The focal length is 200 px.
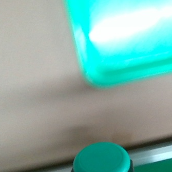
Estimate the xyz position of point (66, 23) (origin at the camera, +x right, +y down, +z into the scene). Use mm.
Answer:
(-23, -80, 271)

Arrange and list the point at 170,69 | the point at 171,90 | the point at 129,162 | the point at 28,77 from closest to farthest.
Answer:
the point at 129,162
the point at 170,69
the point at 171,90
the point at 28,77

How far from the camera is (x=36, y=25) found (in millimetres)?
276

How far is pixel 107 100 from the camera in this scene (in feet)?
0.916

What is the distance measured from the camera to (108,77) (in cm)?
25.4

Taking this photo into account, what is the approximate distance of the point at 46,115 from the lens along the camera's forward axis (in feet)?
0.960

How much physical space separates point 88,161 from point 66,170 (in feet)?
0.432

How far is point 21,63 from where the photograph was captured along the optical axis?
0.286 meters

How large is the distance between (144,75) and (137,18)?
0.076 metres

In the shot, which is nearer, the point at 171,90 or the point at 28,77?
the point at 171,90

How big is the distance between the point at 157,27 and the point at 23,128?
0.234m

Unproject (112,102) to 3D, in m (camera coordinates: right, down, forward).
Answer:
(0.038, 0.023, 0.279)

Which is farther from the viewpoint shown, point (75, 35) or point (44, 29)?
point (44, 29)

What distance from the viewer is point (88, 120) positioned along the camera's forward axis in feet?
0.941

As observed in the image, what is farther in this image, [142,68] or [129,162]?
[142,68]

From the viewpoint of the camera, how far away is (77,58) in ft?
0.904

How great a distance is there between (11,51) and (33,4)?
0.067 m

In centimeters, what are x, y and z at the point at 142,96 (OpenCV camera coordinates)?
(8.0, 1.4, 27.3)

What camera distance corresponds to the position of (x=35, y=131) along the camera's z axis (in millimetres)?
298

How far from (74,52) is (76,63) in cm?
1.5

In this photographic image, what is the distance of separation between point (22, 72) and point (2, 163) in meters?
0.141

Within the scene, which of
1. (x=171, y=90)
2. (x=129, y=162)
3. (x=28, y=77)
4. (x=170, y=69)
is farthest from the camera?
(x=28, y=77)

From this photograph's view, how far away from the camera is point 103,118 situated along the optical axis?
0.284 meters
